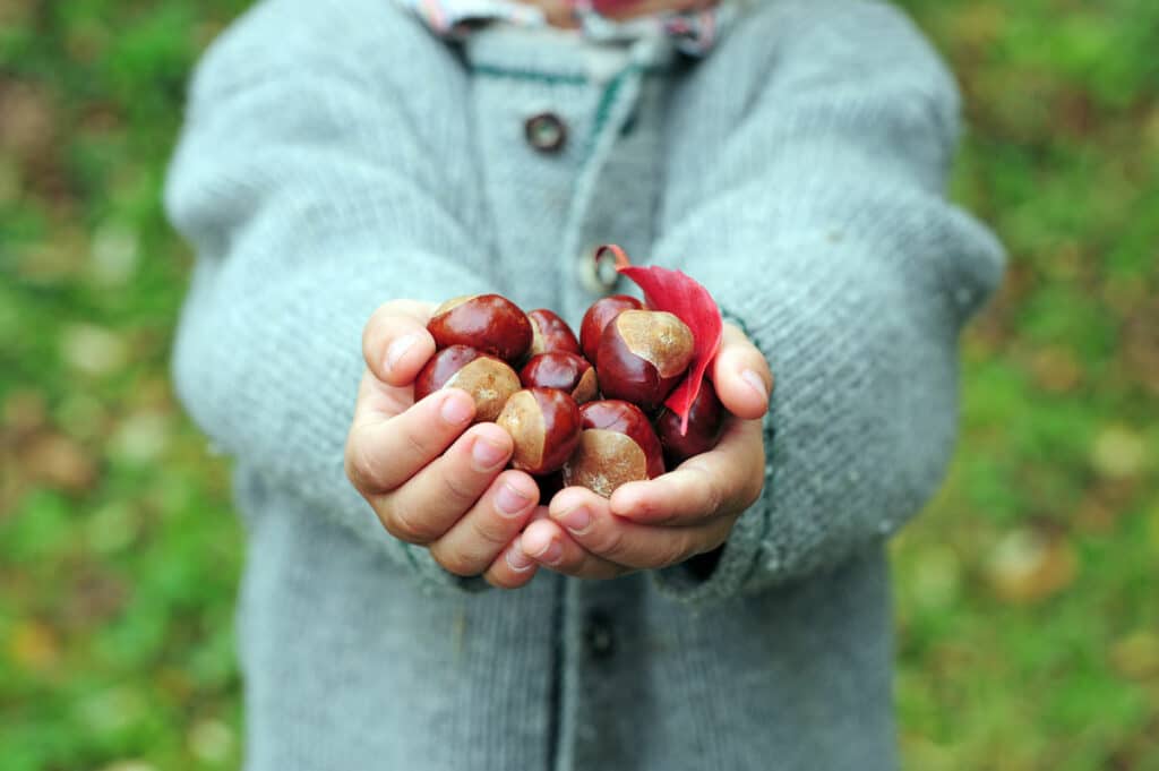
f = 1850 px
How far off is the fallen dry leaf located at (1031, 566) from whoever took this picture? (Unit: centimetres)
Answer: 123.7 cm
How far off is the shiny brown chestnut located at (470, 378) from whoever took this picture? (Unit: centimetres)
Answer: 56.2 cm
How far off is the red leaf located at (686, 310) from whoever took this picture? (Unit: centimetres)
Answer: 58.9 cm
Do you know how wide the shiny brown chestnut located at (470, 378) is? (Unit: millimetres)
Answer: 30 mm
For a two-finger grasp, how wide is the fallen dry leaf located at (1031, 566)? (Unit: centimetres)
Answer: 6.1 cm
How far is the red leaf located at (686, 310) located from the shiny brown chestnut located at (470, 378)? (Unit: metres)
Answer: 0.076 m
